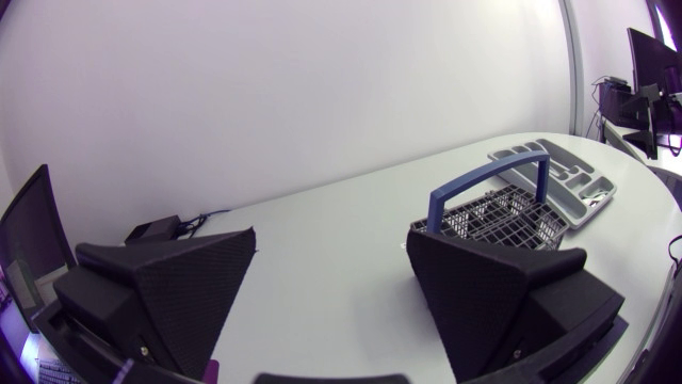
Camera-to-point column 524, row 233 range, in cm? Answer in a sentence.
It's about 24.0 cm away.

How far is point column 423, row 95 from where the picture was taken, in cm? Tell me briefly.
Roughly 73.7 cm.

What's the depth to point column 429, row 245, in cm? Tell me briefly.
Depth: 8.4 cm.

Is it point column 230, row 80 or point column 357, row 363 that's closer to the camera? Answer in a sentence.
Pretty sure it's point column 357, row 363.

